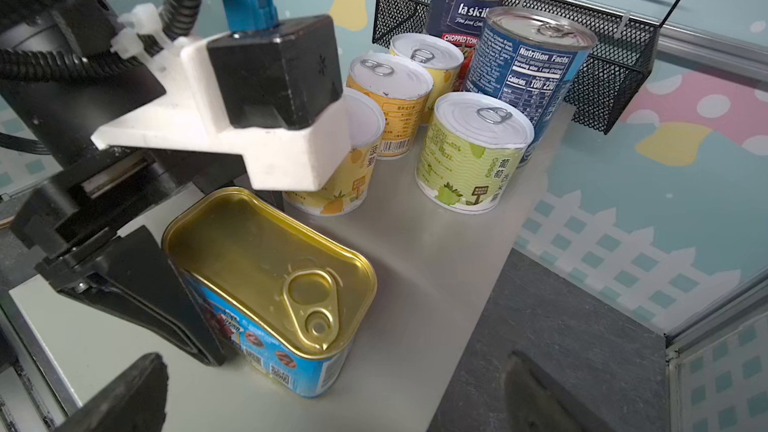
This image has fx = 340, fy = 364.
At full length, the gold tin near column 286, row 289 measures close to 10 centimetres.
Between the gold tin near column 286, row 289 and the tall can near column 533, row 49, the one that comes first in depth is the gold tin.
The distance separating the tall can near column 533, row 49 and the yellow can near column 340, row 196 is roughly 18 centimetres.
